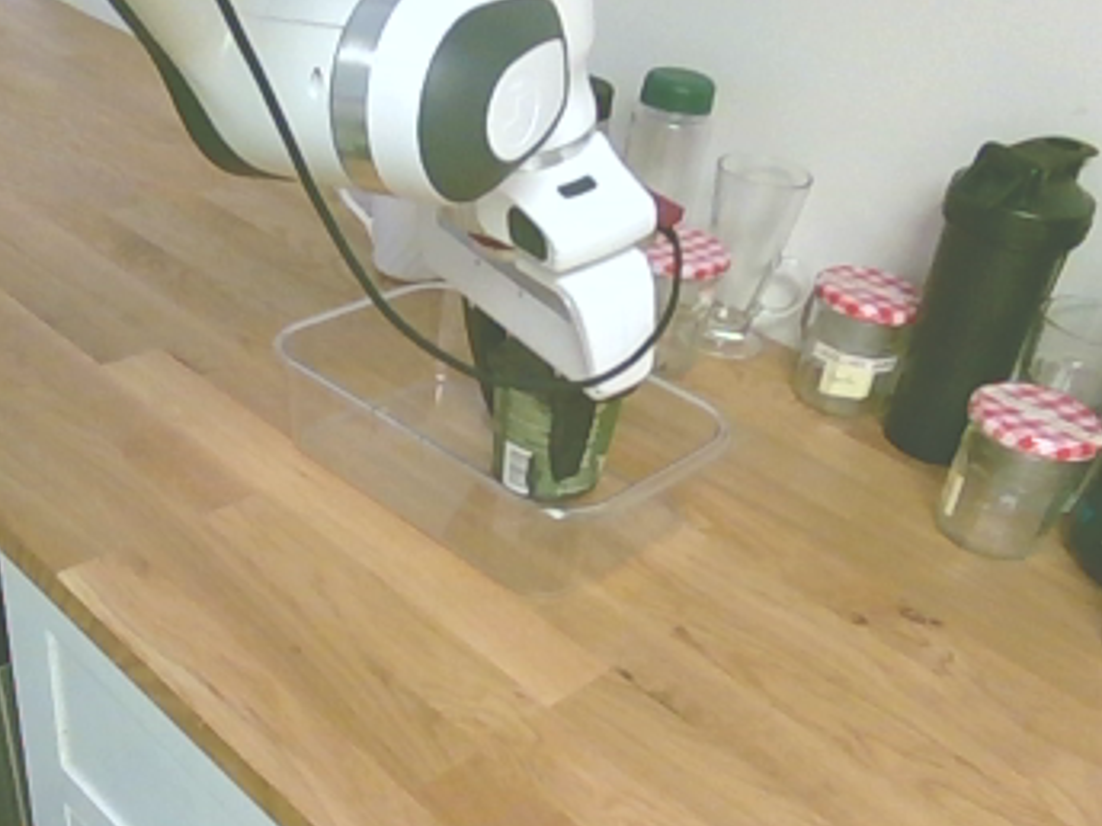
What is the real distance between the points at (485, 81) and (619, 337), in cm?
17.0
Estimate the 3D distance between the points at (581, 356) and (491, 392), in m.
0.149
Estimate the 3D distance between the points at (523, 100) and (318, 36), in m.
0.094
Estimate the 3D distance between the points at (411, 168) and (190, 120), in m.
0.122
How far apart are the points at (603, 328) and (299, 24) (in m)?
0.211
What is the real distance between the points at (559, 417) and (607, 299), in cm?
11.4
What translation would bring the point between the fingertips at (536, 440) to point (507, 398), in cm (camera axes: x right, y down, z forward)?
-1.8, -2.9, 1.3
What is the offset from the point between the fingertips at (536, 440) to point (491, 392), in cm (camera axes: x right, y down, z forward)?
-2.9, -3.2, 0.3
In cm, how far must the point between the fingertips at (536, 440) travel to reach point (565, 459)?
4.6
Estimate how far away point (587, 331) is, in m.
0.646
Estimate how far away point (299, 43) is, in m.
0.552
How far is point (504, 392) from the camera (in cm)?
82.0
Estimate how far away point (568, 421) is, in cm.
74.4
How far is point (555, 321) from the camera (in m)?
0.682
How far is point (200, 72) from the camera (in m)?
0.569
